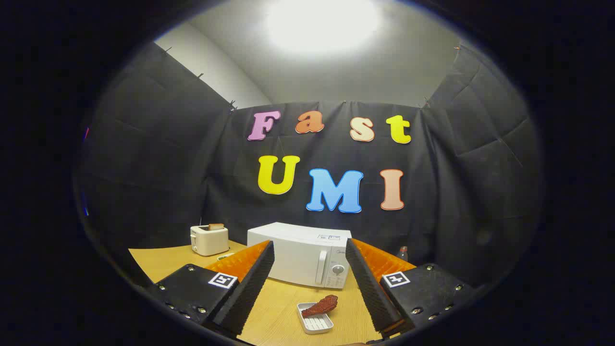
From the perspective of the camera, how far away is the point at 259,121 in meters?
1.205

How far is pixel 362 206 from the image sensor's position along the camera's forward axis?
0.882m

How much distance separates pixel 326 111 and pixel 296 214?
89.9 centimetres

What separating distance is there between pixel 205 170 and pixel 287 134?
28.56 inches

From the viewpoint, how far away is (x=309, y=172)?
998 millimetres

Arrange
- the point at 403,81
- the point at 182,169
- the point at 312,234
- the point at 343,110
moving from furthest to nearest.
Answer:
the point at 403,81 → the point at 343,110 → the point at 182,169 → the point at 312,234

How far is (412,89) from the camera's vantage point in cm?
161.8

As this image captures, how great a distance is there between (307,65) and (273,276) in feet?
8.373

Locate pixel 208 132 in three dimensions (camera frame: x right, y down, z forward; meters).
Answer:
(-0.846, -0.439, 1.036)

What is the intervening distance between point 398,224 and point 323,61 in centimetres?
230.1

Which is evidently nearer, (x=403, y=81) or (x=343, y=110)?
(x=343, y=110)

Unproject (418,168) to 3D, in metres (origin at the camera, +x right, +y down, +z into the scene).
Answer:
(0.692, -0.076, 0.856)

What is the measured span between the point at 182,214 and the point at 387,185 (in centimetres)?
139.6

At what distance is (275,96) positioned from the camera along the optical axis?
2379 mm

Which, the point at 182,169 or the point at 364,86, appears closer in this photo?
the point at 182,169

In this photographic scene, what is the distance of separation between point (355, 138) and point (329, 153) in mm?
221

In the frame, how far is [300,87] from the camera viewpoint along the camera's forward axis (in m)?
2.123

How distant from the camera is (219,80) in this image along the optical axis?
1.334 m

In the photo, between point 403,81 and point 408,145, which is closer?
point 408,145

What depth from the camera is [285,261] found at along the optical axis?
475 mm

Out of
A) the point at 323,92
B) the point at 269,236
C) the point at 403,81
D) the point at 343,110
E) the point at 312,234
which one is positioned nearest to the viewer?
the point at 269,236

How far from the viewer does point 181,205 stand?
80.0cm

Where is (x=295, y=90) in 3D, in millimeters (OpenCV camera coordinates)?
(-280, -1683, 2201)
